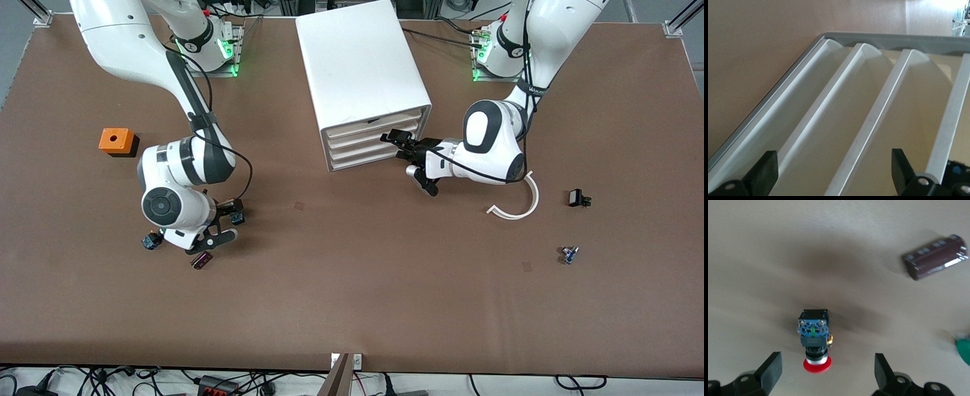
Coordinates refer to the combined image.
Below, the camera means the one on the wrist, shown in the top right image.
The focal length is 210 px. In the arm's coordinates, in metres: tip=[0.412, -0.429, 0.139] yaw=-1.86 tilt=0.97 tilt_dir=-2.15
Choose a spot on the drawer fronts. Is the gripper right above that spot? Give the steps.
Drawer fronts: at (879, 106)
Where the gripper would land: (739, 108)
Error right in the picture ≈ 0.067 m
Error up in the picture ≈ 0.016 m
Picture right, in the arm's axes = (cos(yaw), sin(yaw)) = (cos(-1.86), sin(-1.86)) = (-0.285, -0.958)
Picture up, in the arm's axes = (-sin(yaw), cos(yaw)) = (0.958, -0.285)
Move = error right × picture right + error up × picture up = 0.067 × (-0.285, -0.958) + 0.016 × (0.958, -0.285) = (-0.004, -0.069) m
Goal = tip + move = (0.412, -0.429) + (-0.004, -0.069) = (0.408, -0.498) m
Length of the move = √((-0.004)² + (-0.069)²) = 0.069 m
Lined up (within 0.02 m)? 0.069 ≥ 0.02, so no
